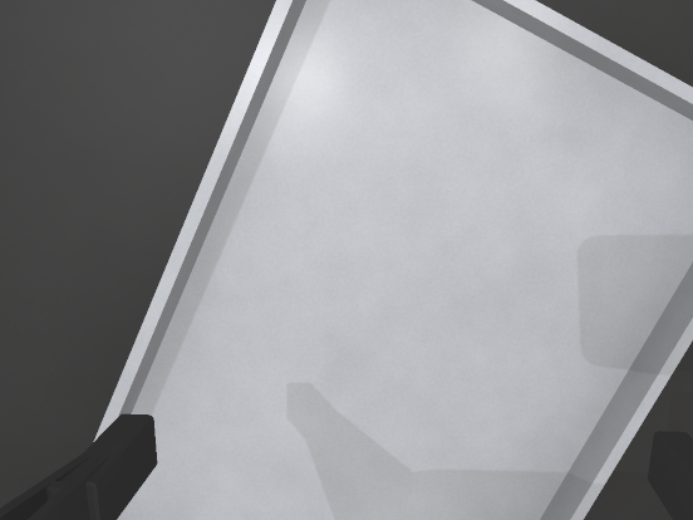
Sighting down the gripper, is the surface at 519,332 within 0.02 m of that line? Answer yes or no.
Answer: no
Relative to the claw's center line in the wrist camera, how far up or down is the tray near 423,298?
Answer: 0.012 m up
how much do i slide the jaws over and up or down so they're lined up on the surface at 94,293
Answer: 0.105 m left, then 0.014 m up
